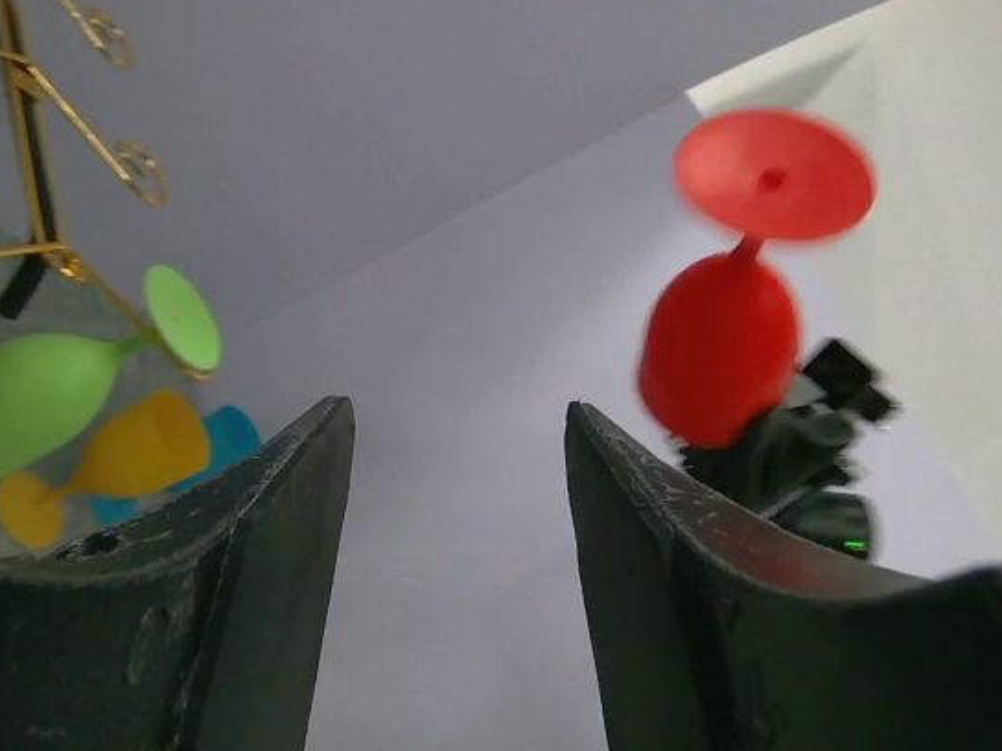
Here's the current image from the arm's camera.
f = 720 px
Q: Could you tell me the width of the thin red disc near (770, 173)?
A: 70 millimeters.
